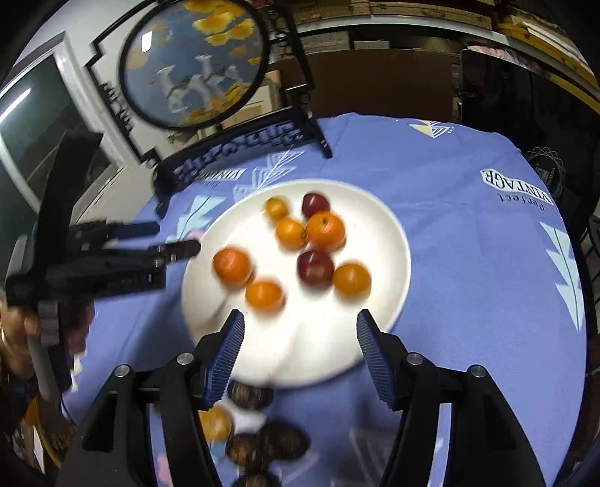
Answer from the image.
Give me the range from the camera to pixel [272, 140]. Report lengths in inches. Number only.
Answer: 17.1
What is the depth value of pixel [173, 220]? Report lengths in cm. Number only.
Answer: 41.0
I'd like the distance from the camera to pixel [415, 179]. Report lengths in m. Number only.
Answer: 0.305
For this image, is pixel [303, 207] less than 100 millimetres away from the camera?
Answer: no
